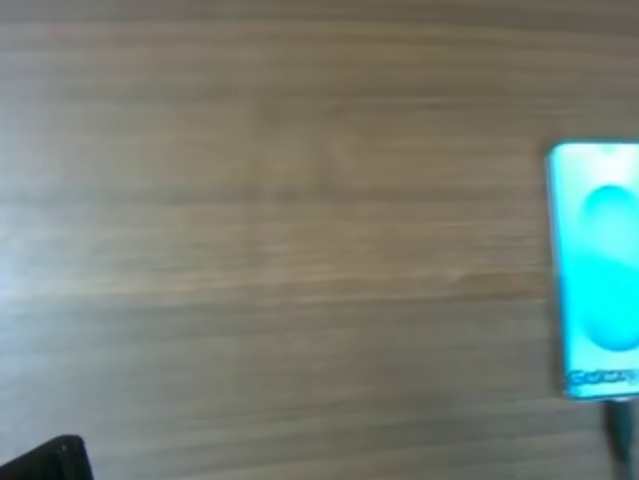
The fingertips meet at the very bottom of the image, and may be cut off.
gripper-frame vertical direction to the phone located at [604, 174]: down
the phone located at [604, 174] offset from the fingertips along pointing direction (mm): 260
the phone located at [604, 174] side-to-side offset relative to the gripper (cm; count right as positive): 12.5
